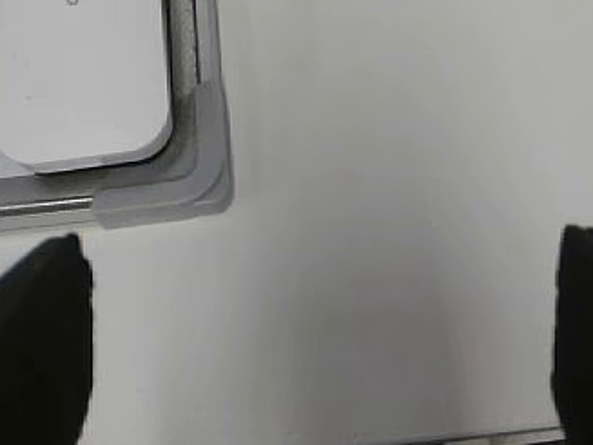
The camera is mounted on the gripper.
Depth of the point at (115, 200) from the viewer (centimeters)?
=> Somewhere near 31.4 centimeters.
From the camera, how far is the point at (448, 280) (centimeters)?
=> Depth: 31.6 centimeters.
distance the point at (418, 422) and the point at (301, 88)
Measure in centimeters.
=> Looks like 12.9 centimeters.
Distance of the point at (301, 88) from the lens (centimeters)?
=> It's about 34.3 centimeters away.
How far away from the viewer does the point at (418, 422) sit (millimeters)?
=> 301 millimeters or so.
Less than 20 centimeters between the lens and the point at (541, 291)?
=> nope
